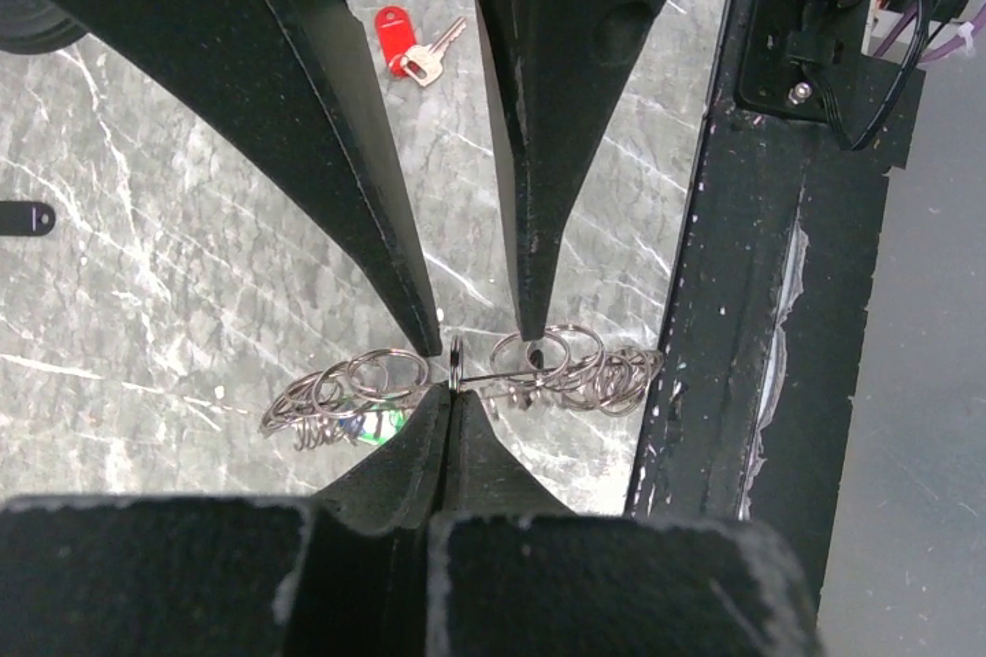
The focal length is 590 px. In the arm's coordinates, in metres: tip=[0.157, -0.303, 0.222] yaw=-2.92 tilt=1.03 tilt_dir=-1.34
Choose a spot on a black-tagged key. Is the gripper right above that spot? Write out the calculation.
Black-tagged key: pixel (4, 218)
Where the gripper would land: (476, 408)
Error right in the picture ≈ -0.298 m
Error up in the picture ≈ 0.114 m
Picture right, in the arm's axes = (cos(yaw), sin(yaw)) = (cos(-2.92), sin(-2.92)) = (-0.976, -0.220)
Picture up, in the arm's axes = (-sin(yaw), cos(yaw)) = (0.220, -0.976)
Move = error right × picture right + error up × picture up = -0.298 × (-0.976, -0.220) + 0.114 × (0.220, -0.976) = (0.316, -0.046) m
New position = tip + move = (0.157, -0.303) + (0.316, -0.046) = (0.473, -0.349) m
Length of the move = √(0.316² + (-0.046)²) = 0.319 m
Lined up (within 0.02 m)? 0.319 ≥ 0.02, so no
